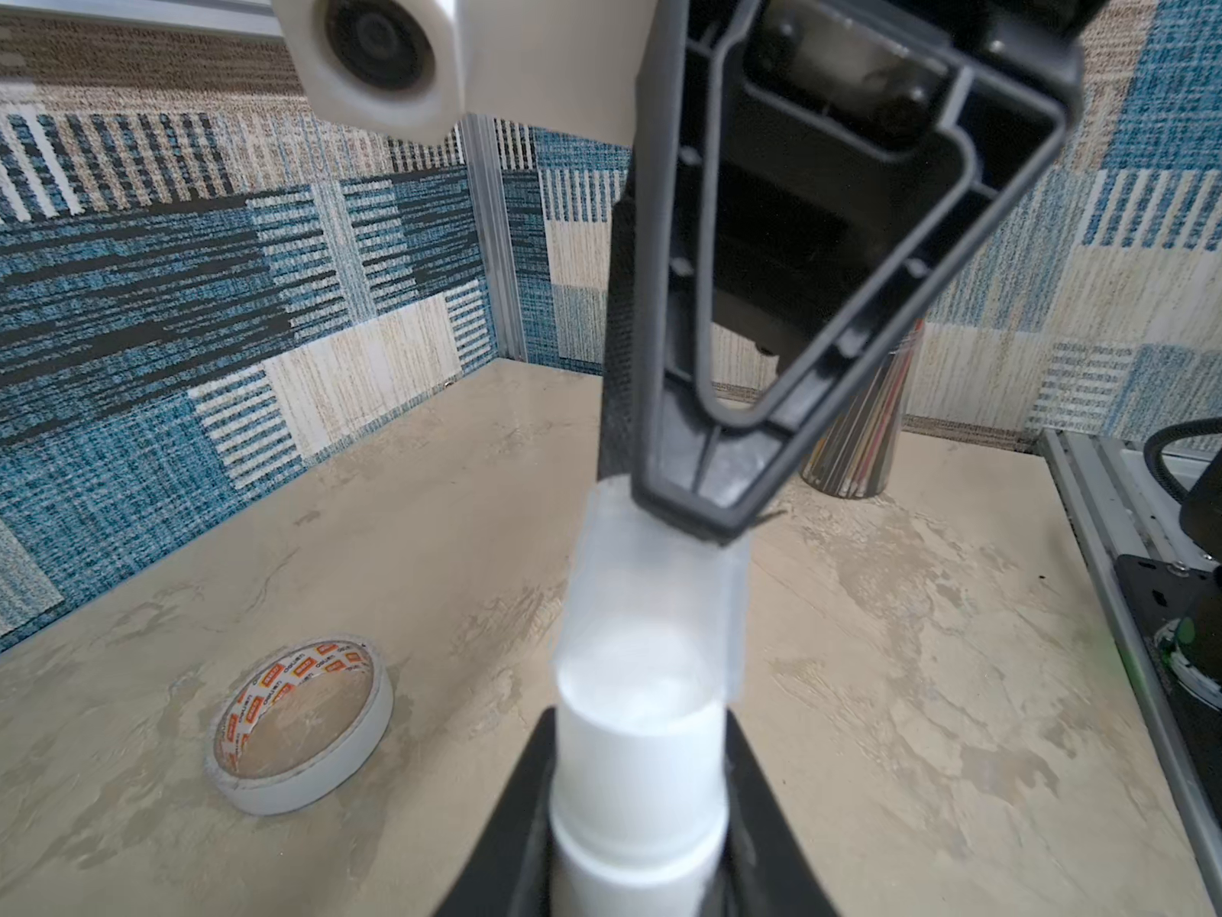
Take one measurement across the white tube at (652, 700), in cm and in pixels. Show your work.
True size ~ 2.1 cm
Endpoints: (559, 692), (725, 708)
Size in the image = sqrt((725 - 559)**2 + (708 - 692)**2) = 167 px
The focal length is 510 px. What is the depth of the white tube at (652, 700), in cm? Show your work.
Distance from the camera = focal length * true size / size in the image = 510 * 2.1 / 167 = 6.4 cm
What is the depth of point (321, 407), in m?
0.59
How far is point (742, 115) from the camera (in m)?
0.08
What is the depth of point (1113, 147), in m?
0.45
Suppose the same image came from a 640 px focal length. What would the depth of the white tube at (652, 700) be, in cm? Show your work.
Distance from the camera = focal length * true size / size in the image = 640 * 2.1 / 167 = 8.0 cm
